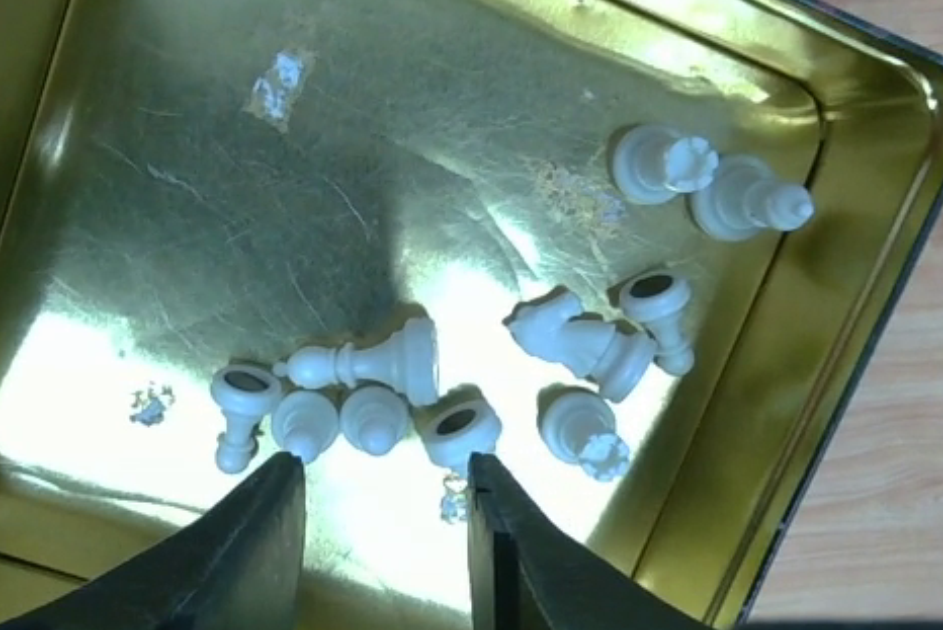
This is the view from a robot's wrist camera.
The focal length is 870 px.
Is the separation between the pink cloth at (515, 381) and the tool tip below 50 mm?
can't see any pink cloth
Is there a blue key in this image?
no
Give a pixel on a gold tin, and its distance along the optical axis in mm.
(177, 142), 191 mm
